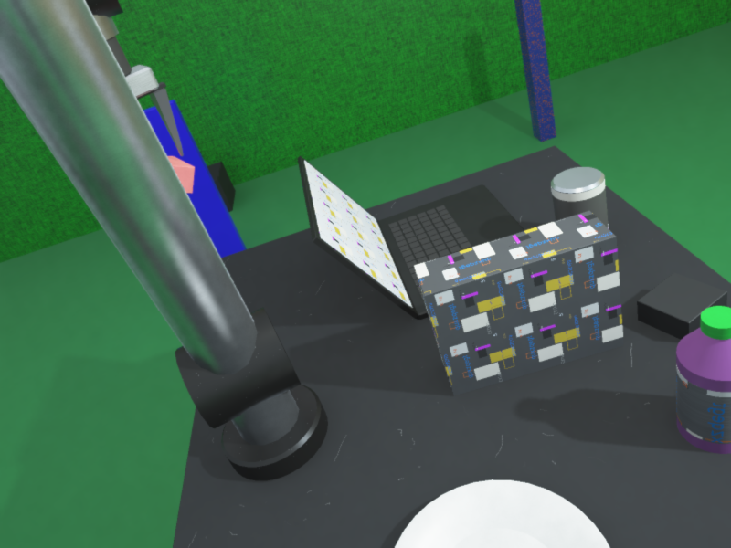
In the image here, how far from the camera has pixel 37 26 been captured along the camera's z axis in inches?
14.97

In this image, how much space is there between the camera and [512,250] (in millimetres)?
648

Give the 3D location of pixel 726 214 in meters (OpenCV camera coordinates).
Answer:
(1.346, -0.223, 2.142)

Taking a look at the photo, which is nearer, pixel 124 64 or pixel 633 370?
pixel 633 370

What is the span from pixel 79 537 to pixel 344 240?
154.1 cm

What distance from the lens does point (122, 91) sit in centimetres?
44.1

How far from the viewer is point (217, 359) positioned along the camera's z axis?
606mm

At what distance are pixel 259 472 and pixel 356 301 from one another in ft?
1.123

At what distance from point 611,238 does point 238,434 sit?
49.7 cm

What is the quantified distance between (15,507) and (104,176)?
6.649ft

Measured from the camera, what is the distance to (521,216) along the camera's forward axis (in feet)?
3.306

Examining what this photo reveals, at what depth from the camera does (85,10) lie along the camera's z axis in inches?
16.03

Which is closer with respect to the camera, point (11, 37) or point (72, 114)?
point (11, 37)

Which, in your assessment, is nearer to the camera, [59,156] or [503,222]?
[59,156]

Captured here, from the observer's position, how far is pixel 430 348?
0.797m

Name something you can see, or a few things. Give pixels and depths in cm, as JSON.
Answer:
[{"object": "box", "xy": [524, 301], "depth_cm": 64.8}, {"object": "laptop", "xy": [399, 234], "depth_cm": 105.4}]

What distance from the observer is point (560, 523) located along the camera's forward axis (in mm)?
532

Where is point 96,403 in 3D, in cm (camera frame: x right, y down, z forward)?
(-109.4, 52.6, 233.8)
